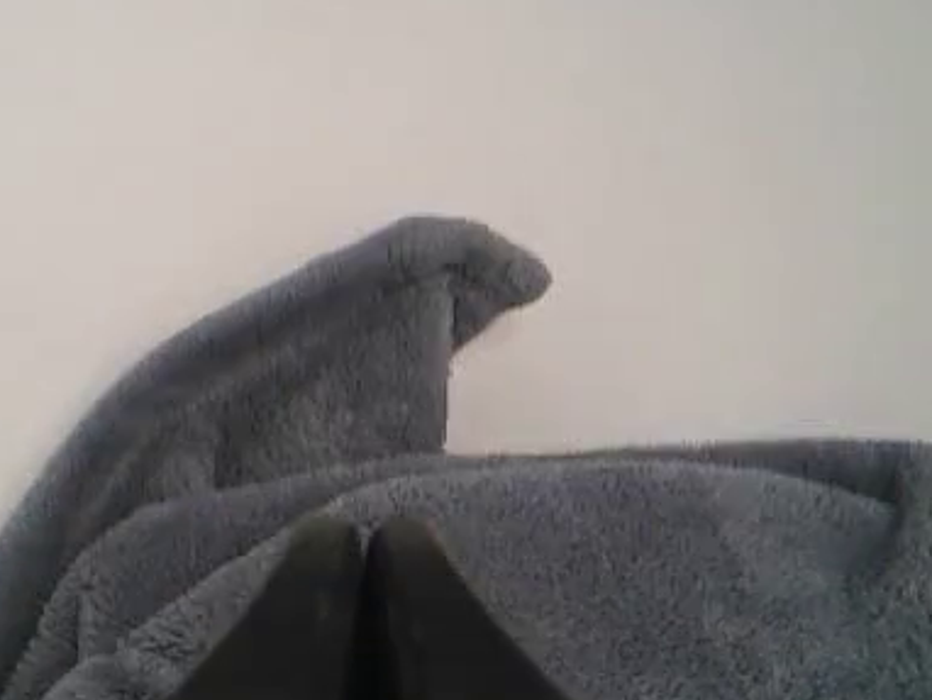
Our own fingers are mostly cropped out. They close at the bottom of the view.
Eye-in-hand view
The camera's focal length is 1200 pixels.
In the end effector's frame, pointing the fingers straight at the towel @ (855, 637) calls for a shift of 10.3 centimetres to the right and 7.1 centimetres down.
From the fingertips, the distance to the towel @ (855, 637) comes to 16.4 centimetres.
